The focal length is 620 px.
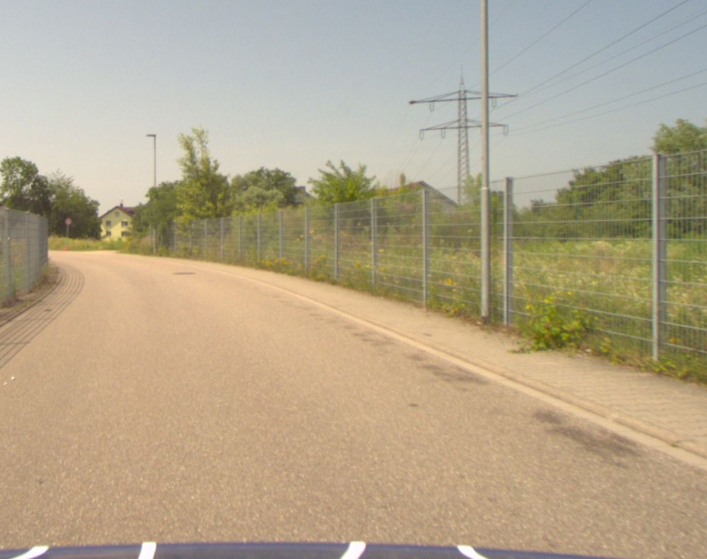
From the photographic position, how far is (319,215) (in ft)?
105

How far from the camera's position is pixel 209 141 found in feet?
109

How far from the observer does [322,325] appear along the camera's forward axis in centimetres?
1069

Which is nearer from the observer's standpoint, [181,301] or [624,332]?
[624,332]

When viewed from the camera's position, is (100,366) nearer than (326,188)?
Yes

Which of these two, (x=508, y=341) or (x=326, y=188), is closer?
(x=508, y=341)

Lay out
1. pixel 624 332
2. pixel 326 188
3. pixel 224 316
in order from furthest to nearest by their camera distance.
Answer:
pixel 326 188 > pixel 224 316 > pixel 624 332

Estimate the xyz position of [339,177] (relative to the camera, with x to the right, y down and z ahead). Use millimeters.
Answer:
(-830, -5044, 31938)

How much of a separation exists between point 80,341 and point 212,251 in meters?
20.5

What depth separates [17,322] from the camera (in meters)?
10.5

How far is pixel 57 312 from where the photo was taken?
11.9m

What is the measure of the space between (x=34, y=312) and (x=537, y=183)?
30.9 feet

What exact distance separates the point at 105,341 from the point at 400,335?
14.2 ft

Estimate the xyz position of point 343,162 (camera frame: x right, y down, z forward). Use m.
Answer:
(-0.66, -5.96, 32.58)

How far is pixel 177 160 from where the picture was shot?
108 ft

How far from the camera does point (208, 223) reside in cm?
3002

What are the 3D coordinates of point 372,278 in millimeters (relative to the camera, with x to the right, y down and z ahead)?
(294, -31, 14855)

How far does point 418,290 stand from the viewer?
543 inches

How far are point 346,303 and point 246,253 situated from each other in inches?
500

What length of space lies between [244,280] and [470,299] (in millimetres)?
9627

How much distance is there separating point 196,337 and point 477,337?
3928 mm

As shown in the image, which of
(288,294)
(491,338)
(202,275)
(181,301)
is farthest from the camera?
(202,275)

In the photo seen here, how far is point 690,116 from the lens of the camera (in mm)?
43385
